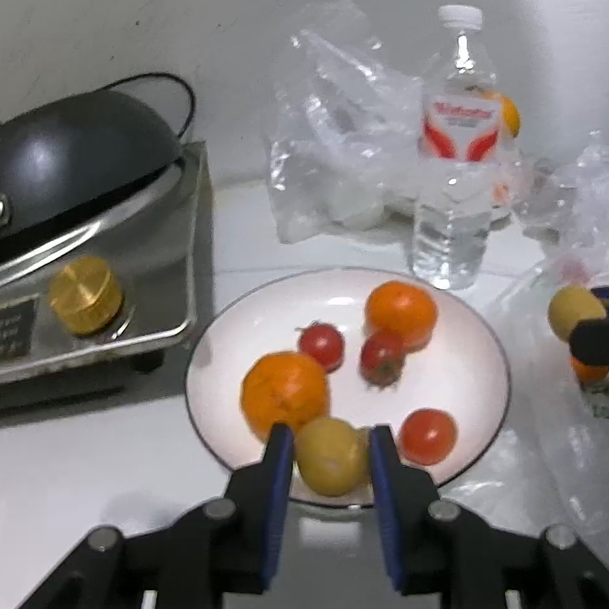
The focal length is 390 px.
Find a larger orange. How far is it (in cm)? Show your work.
Position in the image: (286, 384)
Edge pixels: (240, 405), (326, 379)
Span in the image = √((326 - 240)² + (405 - 379)²) = 90 px
Real span ≈ 4.3 cm
Distance = focal length × real span / span in the image = 390 × 4.3 / 90 = 18.6 cm
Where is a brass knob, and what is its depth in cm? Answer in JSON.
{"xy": [86, 295], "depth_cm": 16.2}
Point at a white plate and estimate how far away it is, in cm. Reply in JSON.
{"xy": [458, 375], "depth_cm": 22.1}
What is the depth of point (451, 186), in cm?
25.2
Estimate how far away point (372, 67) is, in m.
0.255
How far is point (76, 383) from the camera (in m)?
0.219
